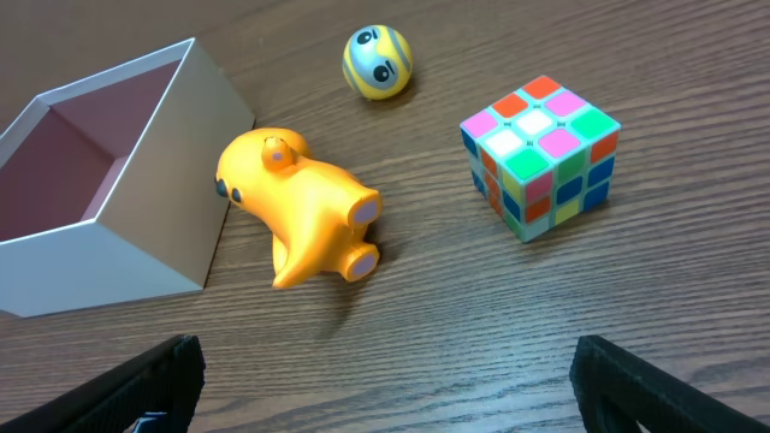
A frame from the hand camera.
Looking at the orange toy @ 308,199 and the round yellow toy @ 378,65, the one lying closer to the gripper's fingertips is the orange toy.
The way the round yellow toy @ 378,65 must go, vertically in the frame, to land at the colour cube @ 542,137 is down.
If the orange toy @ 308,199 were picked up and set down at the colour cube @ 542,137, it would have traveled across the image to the right.
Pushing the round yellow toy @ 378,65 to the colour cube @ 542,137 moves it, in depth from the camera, closer
